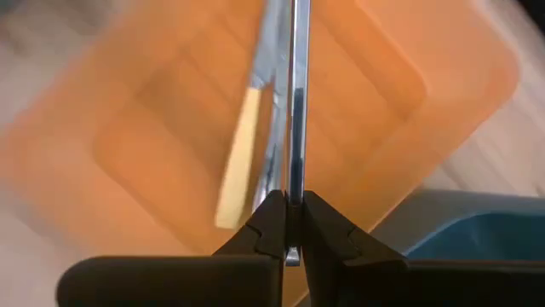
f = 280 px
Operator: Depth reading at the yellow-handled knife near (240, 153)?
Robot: around 21.8 cm
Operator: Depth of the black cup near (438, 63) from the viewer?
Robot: I can't spot any black cup.
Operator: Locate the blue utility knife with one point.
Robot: I can't see the blue utility knife here.
